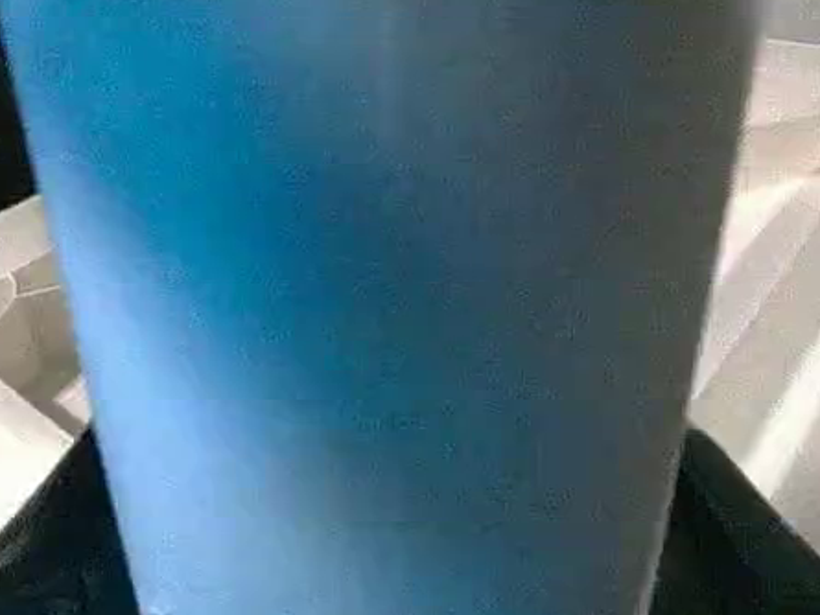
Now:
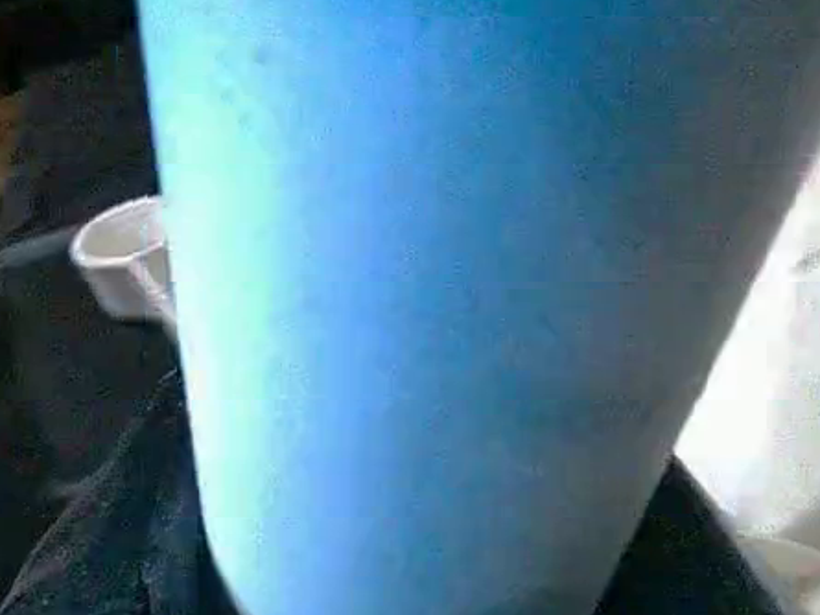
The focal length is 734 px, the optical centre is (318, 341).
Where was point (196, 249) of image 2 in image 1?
moved
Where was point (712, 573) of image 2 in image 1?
on the gripper
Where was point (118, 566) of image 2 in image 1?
on the gripper
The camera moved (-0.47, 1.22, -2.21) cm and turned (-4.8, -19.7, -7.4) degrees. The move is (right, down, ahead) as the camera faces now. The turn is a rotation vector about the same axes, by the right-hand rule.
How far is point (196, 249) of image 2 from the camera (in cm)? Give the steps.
In image 1: it moved, so can't triangulate
Estimated depth ≈ 5.5 cm
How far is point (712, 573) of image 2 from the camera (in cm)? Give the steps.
In image 1: it moves with the camera, so can't triangulate
Estimated depth ≈ 7.0 cm
